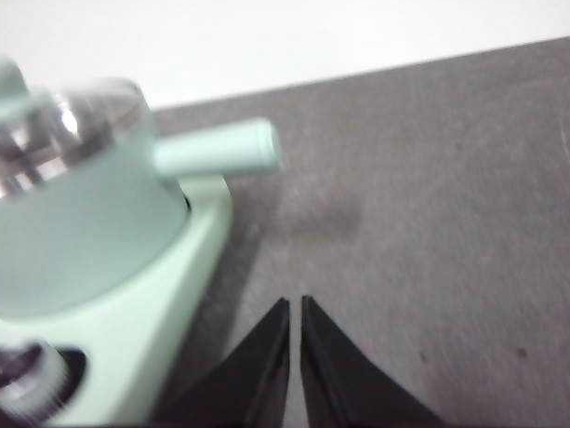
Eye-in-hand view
distance pixel column 394, row 235 to pixel column 152, row 407 (metres) = 0.21
pixel column 280, row 58 camera distance (metres) = 0.68
pixel column 315, row 159 vs pixel column 152, row 407 depth delta (metres) = 0.24
farther from viewpoint pixel column 394, row 235 vs pixel column 496, row 287 = pixel column 394, row 235
camera depth of pixel column 1, row 389 (metres) = 0.20
pixel column 433, row 20 z distance from camera (metres) = 0.61
